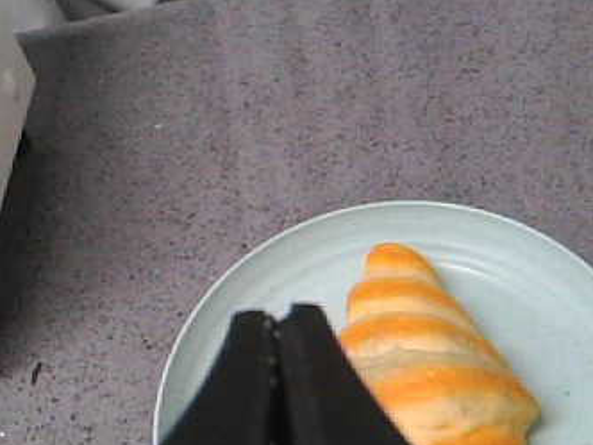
- lens-to-pale green plate at [586, 438] distance: 35.6 centimeters
- point [325, 342] z-depth: 10.2 centimeters
- distance camera to the bread at [438, 374]: 33.1 centimeters
- closer to camera (point [213, 406] vs point [556, 159]): point [213, 406]
- point [84, 408] depth (from camera): 41.4 centimeters
- the bread at [438, 374] to point [325, 342] straight line: 23.8 centimeters
